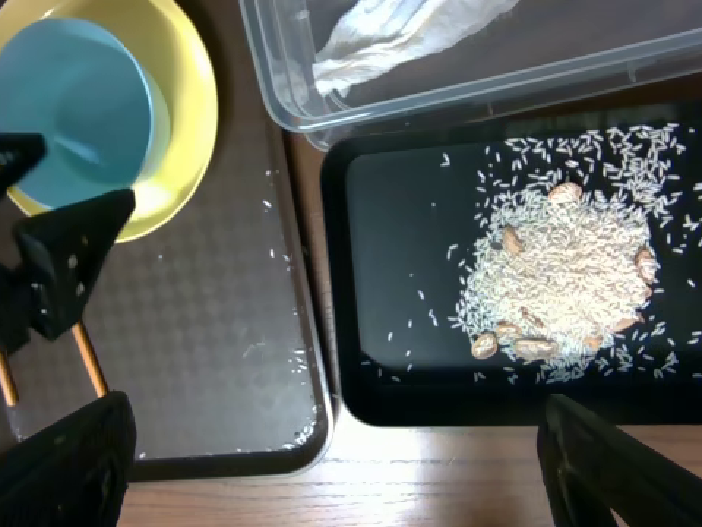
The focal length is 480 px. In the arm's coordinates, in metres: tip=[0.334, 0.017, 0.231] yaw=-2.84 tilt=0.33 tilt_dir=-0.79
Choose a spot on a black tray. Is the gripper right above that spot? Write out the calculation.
Black tray: at (391, 233)
Spot straight below the gripper: (386, 264)
Offset right in the picture ≈ 0.003 m
Offset up in the picture ≈ 0.021 m
Picture right, in the arm's axes = (cos(yaw), sin(yaw)) = (cos(-2.84), sin(-2.84)) = (-0.955, -0.297)
Picture up, in the arm's axes = (-sin(yaw), cos(yaw)) = (0.297, -0.955)
Move = offset right × picture right + offset up × picture up = 0.003 × (-0.955, -0.297) + 0.021 × (0.297, -0.955) = (0.003, -0.021) m
Goal = tip + move = (0.334, 0.017) + (0.003, -0.021) = (0.337, -0.004) m
Length of the move = √(0.003² + (-0.021)²) = 0.021 m
Lined up (within 0.02 m)? 0.021 ≥ 0.02, so no
